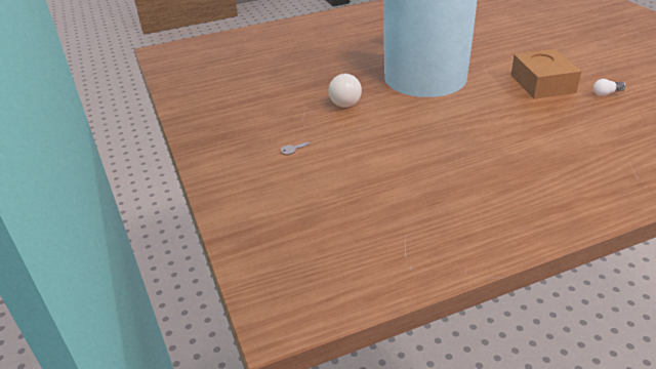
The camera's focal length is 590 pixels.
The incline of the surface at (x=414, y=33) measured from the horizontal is 89 degrees.
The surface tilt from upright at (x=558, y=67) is 89 degrees.
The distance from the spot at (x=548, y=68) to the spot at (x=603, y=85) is 7.6cm.
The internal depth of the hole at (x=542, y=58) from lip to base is 0.3cm.
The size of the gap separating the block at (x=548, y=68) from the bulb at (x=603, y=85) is 2.0cm.
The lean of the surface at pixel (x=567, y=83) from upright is 0 degrees.
